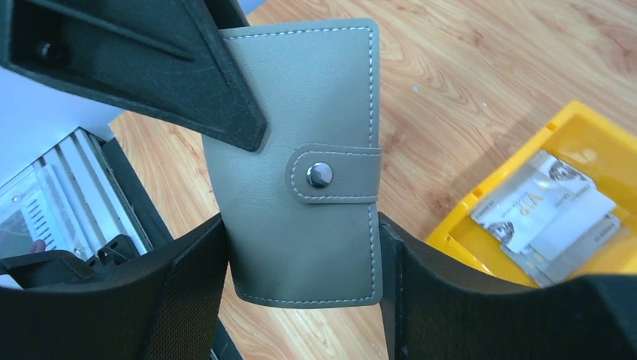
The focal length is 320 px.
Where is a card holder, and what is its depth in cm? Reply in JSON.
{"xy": [295, 189], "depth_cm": 11.8}
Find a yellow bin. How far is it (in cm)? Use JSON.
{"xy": [593, 145], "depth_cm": 28.7}
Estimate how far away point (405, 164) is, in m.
0.375
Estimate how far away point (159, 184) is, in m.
0.436
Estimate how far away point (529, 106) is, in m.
0.367
